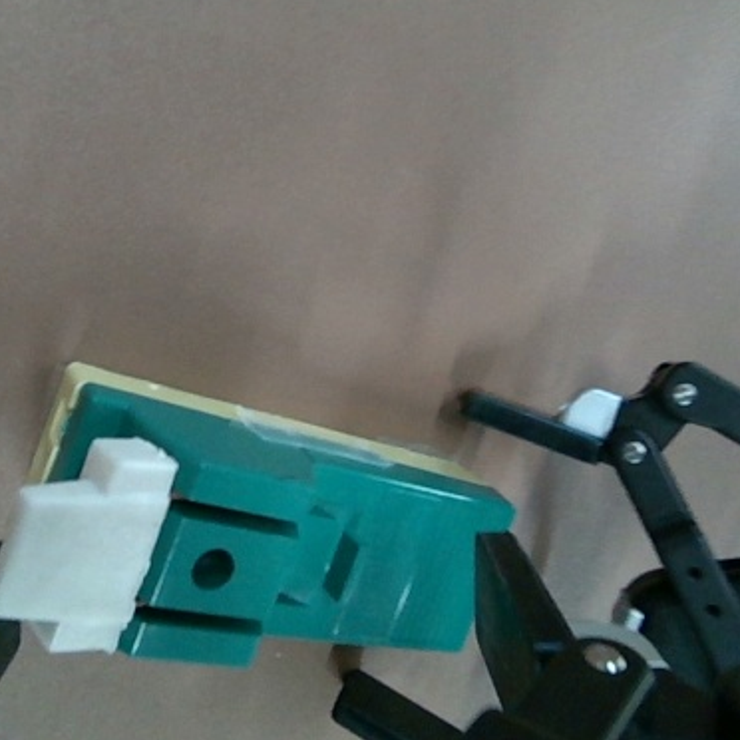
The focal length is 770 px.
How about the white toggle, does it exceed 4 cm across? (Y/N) N
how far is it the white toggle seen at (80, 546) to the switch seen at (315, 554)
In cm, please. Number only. 6.1
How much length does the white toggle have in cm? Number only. 4.2
